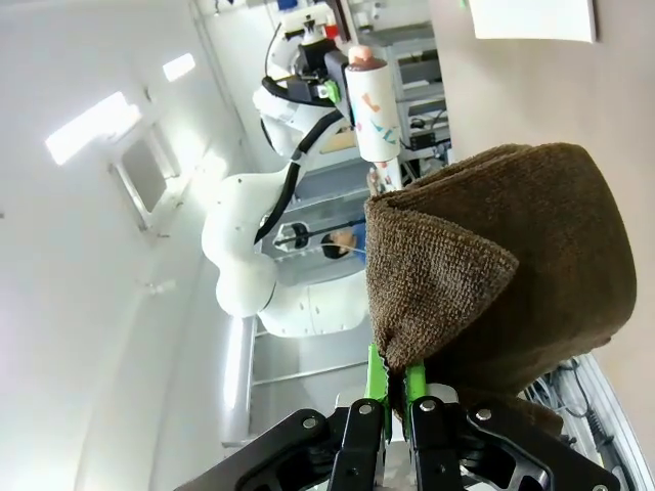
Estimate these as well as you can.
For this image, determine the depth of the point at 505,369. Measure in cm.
approx. 12cm
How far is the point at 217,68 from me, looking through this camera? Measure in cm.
approx. 412cm
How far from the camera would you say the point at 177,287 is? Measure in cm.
approx. 269cm
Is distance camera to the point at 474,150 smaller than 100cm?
yes
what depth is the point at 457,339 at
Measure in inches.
approx. 5in
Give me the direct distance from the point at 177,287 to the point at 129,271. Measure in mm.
approx. 540mm
